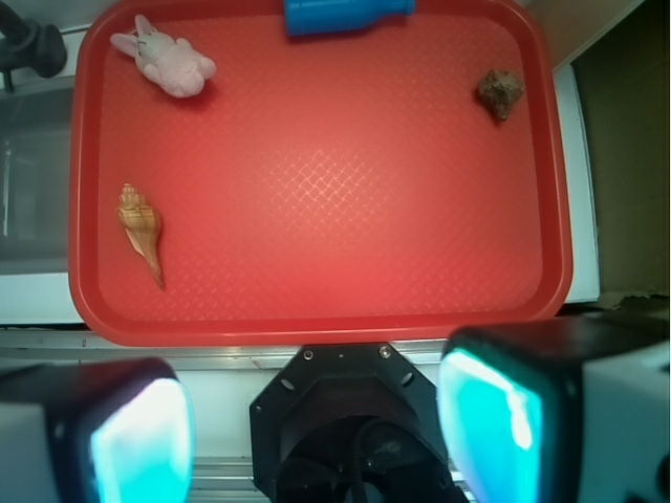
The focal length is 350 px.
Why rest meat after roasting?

Resting helps the meat keep its juices when it is cut.

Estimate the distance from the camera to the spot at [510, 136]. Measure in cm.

29.4 centimetres

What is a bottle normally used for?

It is normally used for holding liquids.

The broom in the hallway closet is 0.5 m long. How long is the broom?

0.5 m

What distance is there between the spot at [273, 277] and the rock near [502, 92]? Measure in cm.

24.7 centimetres

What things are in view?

A pink plush bunny, a blue bottle, a spiral seashell, a lumpy brown object and a red tray.

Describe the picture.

A gripper is facing a red tray that holds a few small objects, seen from above.

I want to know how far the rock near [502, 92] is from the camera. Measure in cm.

28.0 centimetres

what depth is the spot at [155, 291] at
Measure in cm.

28.6 centimetres

